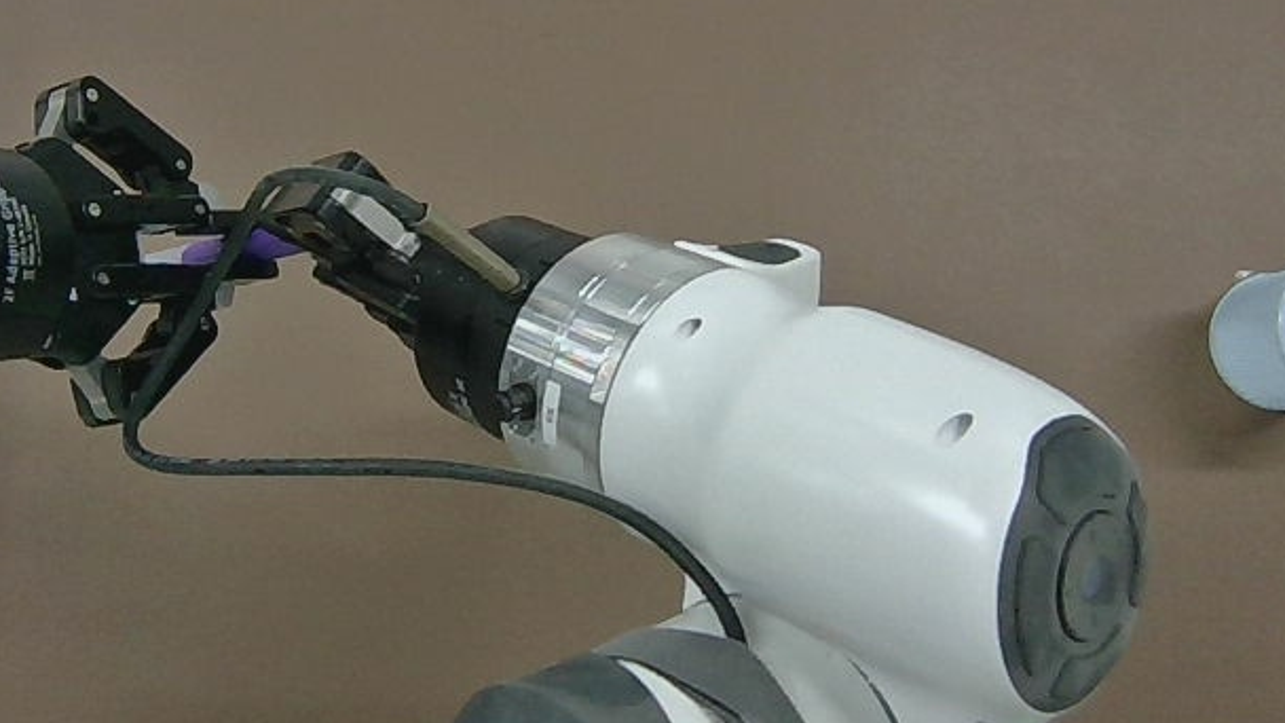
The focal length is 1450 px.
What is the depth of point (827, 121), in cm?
89.6
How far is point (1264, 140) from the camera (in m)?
0.89
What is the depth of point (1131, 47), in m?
0.90
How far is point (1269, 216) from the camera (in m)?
0.89
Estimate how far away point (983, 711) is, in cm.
36.4
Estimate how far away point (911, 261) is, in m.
0.89
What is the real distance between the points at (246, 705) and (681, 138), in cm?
42.6
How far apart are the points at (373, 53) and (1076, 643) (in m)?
0.63
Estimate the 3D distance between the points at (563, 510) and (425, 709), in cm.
14.0
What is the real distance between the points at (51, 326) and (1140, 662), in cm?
66.1
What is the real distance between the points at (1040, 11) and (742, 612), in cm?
61.6
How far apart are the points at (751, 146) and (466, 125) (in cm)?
17.7
